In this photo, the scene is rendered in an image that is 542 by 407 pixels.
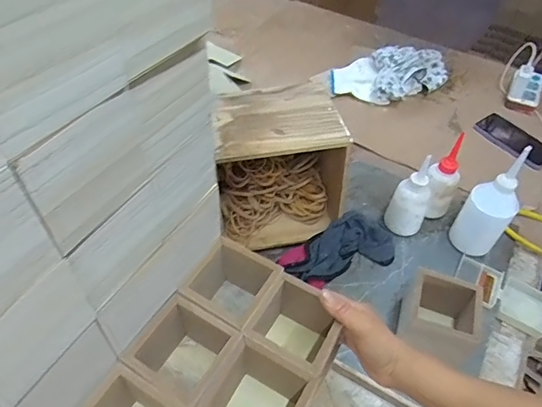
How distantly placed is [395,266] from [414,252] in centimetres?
5.3

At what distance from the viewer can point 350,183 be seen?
807 mm

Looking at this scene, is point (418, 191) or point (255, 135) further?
point (418, 191)

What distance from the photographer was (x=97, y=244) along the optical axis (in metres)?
0.321

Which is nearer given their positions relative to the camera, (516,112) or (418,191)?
(418,191)

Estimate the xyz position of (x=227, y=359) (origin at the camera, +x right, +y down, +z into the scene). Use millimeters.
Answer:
(-44, 156, 430)

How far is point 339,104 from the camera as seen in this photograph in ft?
3.343

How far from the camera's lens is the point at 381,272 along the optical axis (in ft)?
2.315

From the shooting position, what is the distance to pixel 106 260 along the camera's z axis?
34.3 centimetres

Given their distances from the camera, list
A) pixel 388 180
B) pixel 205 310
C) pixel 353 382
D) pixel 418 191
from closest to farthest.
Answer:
pixel 205 310 → pixel 353 382 → pixel 418 191 → pixel 388 180

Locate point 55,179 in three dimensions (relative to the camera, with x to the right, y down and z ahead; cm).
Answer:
(-12.9, -1.4, 25.9)

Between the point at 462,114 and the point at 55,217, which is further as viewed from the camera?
the point at 462,114

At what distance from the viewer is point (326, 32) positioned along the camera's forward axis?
1.233m

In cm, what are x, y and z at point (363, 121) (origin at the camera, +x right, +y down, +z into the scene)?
(21.5, -19.0, 100.6)

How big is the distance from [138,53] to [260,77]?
0.816 m

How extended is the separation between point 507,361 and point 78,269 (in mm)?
610

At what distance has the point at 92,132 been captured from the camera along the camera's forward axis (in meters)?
0.269

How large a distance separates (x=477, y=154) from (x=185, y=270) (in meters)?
0.748

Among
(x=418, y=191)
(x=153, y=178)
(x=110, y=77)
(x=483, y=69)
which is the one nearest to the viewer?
(x=110, y=77)

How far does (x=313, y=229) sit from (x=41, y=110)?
1.839 feet

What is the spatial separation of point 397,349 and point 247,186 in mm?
365

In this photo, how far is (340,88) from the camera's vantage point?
103.9 centimetres

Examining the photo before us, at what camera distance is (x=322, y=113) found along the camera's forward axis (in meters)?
0.635
